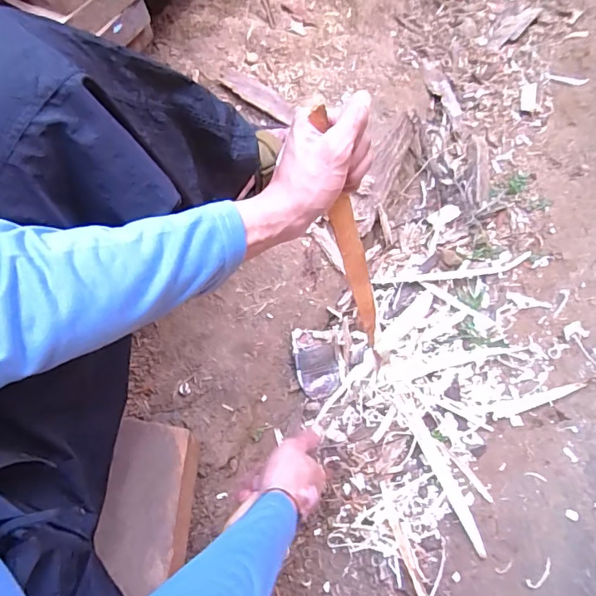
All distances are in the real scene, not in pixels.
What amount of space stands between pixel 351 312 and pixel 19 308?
55.1 centimetres

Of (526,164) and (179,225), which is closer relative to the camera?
(179,225)

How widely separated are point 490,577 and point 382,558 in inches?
5.52

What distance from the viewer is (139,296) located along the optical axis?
0.346 metres

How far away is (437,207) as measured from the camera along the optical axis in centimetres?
89.7

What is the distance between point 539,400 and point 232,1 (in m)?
0.901

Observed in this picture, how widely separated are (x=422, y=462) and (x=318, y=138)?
52.5 centimetres

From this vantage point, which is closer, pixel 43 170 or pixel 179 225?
pixel 43 170

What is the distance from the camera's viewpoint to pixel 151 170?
37.7 centimetres

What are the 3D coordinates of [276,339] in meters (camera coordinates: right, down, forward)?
(-0.033, 0.063, 0.738)

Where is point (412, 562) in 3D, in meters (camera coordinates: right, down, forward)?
(0.155, 0.357, 0.664)

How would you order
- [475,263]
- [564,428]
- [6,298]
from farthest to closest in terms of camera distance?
1. [475,263]
2. [564,428]
3. [6,298]

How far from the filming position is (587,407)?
68.2 cm

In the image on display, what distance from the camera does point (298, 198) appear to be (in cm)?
39.1

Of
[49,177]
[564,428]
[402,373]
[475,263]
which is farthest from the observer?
[475,263]

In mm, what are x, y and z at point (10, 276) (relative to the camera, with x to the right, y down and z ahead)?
(-179, -13, 306)

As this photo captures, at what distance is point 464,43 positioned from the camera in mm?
1048

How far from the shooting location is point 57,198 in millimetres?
345

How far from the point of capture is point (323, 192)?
390 mm

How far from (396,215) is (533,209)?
0.250 meters

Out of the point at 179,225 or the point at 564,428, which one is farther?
the point at 564,428

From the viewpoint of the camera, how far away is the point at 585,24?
3.457 feet

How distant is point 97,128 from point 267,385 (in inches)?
18.47
